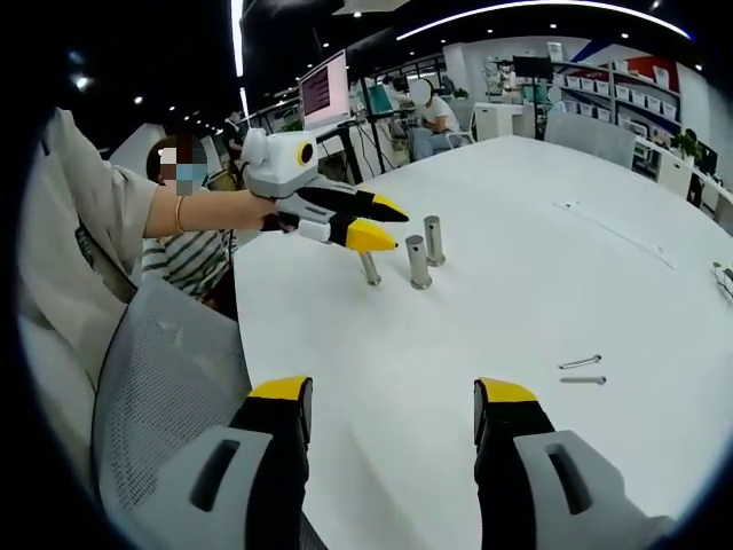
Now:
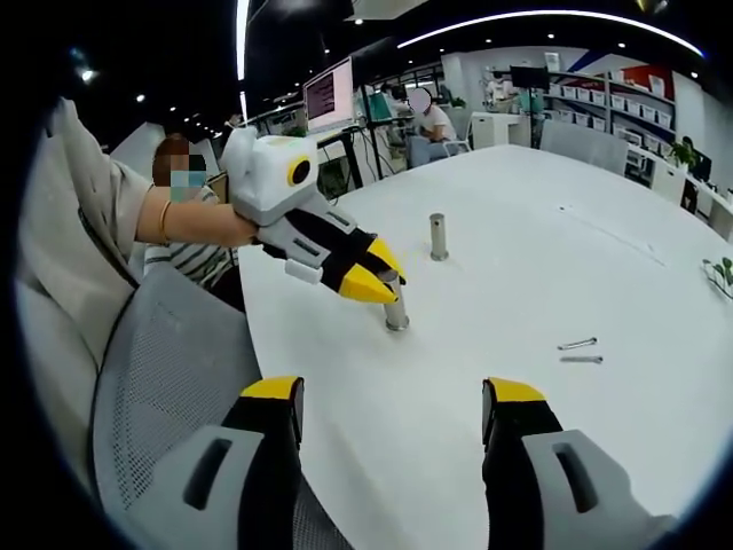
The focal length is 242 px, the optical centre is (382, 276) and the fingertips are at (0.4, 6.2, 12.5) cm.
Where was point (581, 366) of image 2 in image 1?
[583, 387]
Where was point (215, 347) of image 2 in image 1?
[208, 361]
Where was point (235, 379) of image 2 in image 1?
[230, 394]
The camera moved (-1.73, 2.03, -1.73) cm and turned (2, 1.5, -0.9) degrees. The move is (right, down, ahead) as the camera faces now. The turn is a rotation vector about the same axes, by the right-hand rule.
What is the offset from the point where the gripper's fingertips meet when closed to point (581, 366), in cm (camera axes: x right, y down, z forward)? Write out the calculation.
Same point in image 1: (583, 387)
Lens distortion: too large to triangulate
Depth ≈ 16.4 cm
Right of the camera ≈ 19.4 cm
Down from the camera ≈ 8.8 cm
Offset = (right, down, depth) − fingertips = (19.4, 8.8, 16.4) − (0.4, 6.2, 12.5) = (19.0, 2.6, 3.9) cm
If I closed now, would that point be between the fingertips? no
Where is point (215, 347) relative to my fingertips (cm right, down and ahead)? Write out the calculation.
Same point in image 1: (208, 361)
Lens distortion: too large to triangulate
Depth ≈ 23.4 cm
Right of the camera ≈ -20.4 cm
Down from the camera ≈ 8.7 cm
Offset = (right, down, depth) − fingertips = (-20.4, 8.7, 23.4) − (0.4, 6.2, 12.5) = (-20.8, 2.5, 10.9) cm
If I closed now, would that point be between the fingertips? no
